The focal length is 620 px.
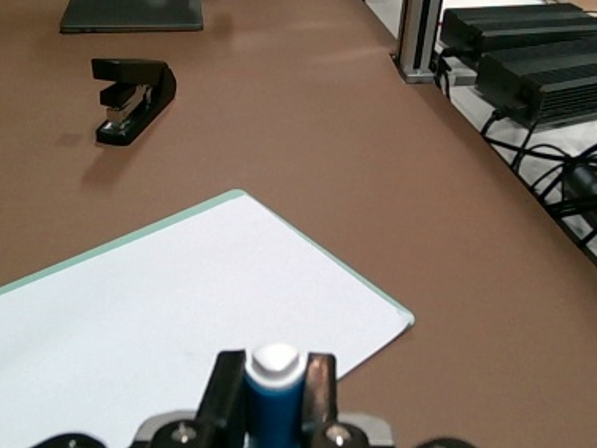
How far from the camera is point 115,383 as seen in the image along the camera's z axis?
40.3 centimetres

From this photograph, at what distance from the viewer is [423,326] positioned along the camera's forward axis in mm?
456

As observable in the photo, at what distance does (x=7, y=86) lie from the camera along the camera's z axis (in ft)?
2.447

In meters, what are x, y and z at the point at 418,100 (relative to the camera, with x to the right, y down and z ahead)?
(0.153, -0.157, 0.770)

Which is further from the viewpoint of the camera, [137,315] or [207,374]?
[137,315]

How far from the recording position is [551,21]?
2.951ft

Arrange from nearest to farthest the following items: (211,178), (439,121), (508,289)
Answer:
(508,289)
(211,178)
(439,121)

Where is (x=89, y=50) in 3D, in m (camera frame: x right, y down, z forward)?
(-0.291, -0.243, 0.847)

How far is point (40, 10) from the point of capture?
3.190ft

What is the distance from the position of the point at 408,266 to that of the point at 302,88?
1.153 feet

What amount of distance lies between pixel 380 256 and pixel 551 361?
154 mm

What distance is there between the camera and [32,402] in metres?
0.389

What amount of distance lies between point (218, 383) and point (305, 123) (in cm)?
58.2

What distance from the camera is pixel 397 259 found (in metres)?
0.517

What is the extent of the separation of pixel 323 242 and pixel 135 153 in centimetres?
23.2

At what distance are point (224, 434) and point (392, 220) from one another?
0.444 metres

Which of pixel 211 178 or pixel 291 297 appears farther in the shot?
pixel 211 178

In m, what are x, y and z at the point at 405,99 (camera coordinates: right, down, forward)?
(0.136, -0.159, 0.768)

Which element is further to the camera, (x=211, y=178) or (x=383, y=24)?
(x=383, y=24)

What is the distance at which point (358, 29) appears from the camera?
97.2 centimetres

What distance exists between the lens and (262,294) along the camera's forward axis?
0.475m

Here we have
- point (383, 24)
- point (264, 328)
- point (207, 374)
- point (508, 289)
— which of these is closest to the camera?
point (207, 374)

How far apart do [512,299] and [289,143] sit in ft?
0.957
